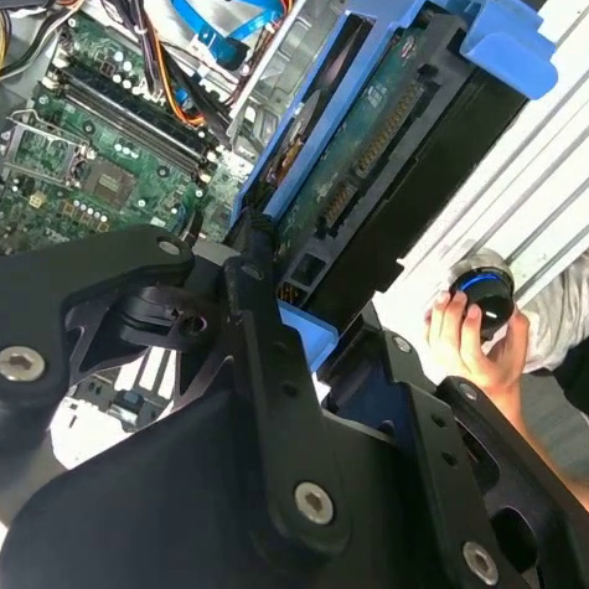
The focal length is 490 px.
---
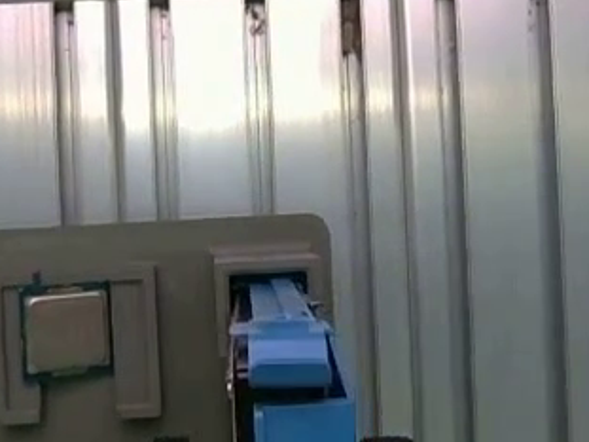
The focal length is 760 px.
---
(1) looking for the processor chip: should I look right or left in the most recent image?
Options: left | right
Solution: left
